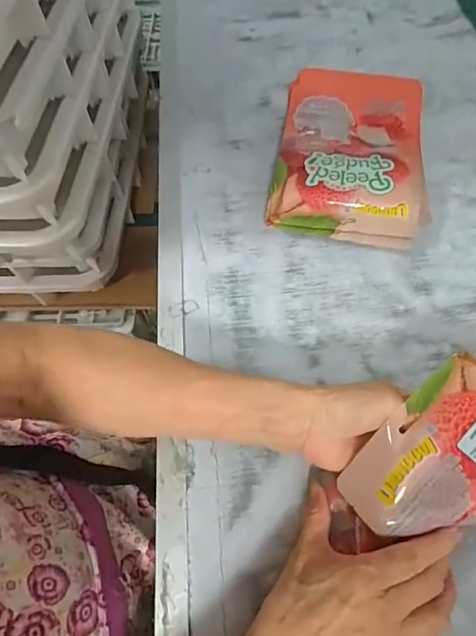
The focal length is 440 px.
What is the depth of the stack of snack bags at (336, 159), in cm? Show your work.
Edge pixels: (348, 71), (348, 242)
True span: about 20.2 cm
Span in pixels = 242 - 71 = 171 px
Distance = focal length * true span / span in pixels = 440 * 20.2 / 171 = 52.0 cm
